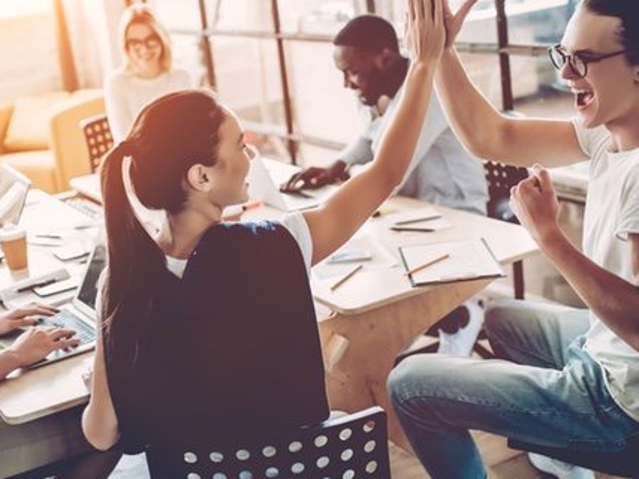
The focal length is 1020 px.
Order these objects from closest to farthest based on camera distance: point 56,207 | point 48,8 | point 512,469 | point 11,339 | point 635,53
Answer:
point 635,53 < point 11,339 < point 512,469 < point 56,207 < point 48,8

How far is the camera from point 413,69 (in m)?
2.06

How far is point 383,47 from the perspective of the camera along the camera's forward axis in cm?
314

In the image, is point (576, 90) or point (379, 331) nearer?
point (576, 90)

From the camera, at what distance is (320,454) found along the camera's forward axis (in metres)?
1.70

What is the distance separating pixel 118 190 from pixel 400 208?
4.69 ft

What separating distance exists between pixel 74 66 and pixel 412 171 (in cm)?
374

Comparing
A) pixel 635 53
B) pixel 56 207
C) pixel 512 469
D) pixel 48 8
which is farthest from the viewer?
pixel 48 8

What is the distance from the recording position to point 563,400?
2058 millimetres

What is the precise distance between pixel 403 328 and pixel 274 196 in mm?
618

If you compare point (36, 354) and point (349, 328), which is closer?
point (36, 354)

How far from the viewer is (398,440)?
2811 millimetres

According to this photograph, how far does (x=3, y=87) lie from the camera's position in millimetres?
6242

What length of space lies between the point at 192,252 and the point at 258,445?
0.34 m

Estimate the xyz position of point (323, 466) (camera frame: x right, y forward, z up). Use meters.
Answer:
(0.01, 1.71, -0.38)

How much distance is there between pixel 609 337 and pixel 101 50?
4580 millimetres

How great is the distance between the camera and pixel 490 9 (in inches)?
136

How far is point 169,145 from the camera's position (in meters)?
1.75

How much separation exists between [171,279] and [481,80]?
2.26 meters

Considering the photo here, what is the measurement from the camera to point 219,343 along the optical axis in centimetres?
165

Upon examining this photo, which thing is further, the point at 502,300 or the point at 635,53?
the point at 502,300

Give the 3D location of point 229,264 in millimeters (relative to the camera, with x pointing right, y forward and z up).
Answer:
(-146, 1652, -40)

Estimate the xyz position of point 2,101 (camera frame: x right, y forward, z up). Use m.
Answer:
(-1.98, 6.25, 0.86)
